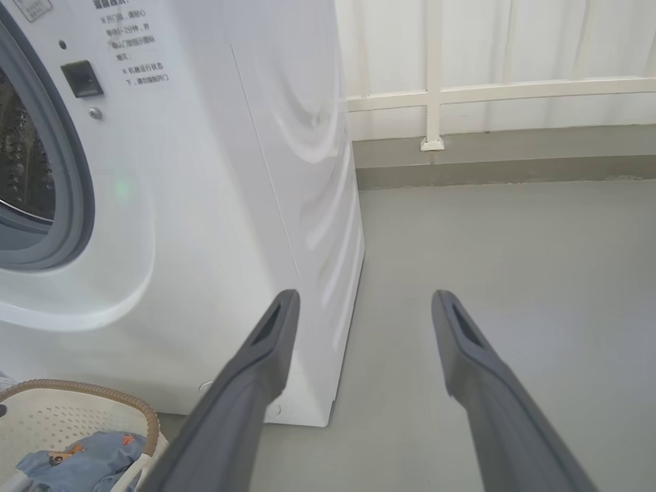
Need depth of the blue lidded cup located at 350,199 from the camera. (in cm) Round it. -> no blue lidded cup in this image
